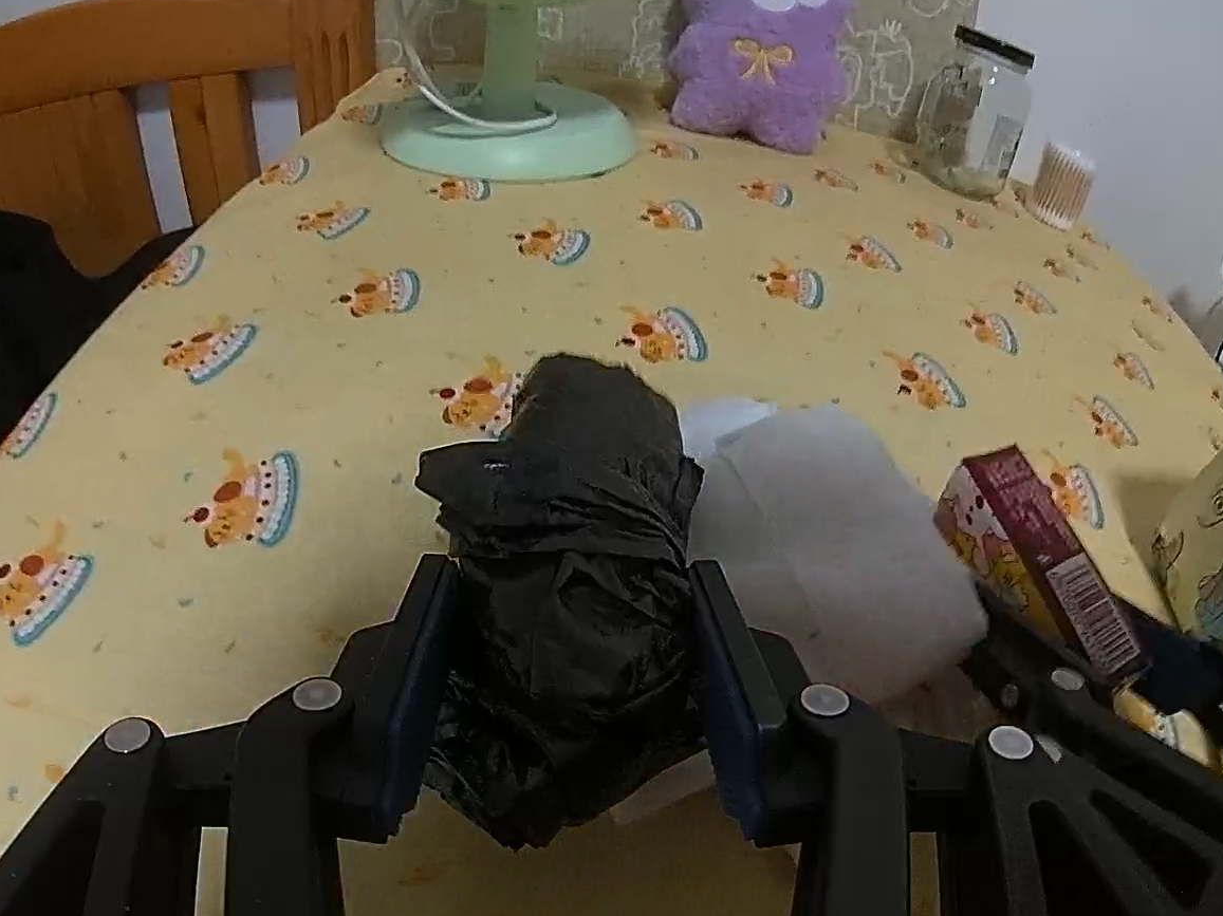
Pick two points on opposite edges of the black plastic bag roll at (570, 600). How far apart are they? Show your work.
Real span ≈ 3.8 cm
Edge pixels: (463, 603), (690, 597)
Apparent span = √((690 - 463)² + (603 - 597)²) = 227 px
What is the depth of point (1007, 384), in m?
0.255
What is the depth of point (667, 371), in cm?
24.0
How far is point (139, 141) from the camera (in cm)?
58.3
